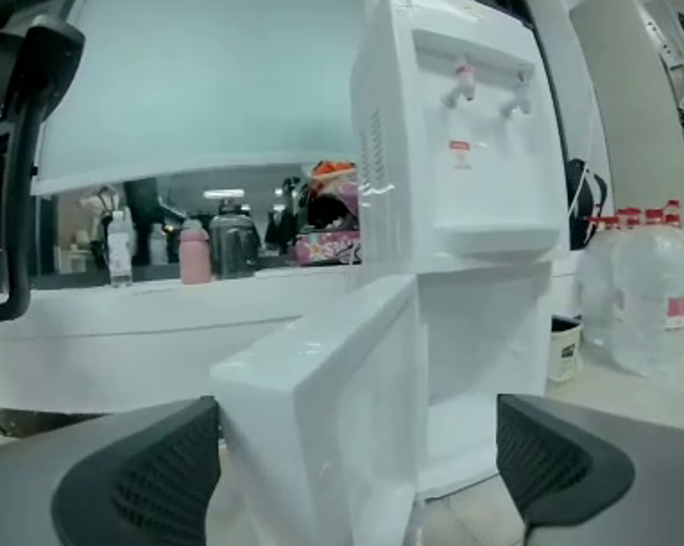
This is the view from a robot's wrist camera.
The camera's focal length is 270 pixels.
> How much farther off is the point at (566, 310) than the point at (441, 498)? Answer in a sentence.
Compared with the point at (441, 498), the point at (566, 310) is farther from the lens by 532 millimeters.
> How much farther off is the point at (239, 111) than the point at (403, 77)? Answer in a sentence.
Compared with the point at (403, 77), the point at (239, 111) is farther from the lens by 563 millimeters.
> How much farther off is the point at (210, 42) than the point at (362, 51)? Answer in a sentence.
Compared with the point at (362, 51), the point at (210, 42) is farther from the lens by 366 millimeters.
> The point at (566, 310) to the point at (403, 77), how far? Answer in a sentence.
The distance of the point at (566, 310) from the point at (403, 77) is about 1101 millimeters.
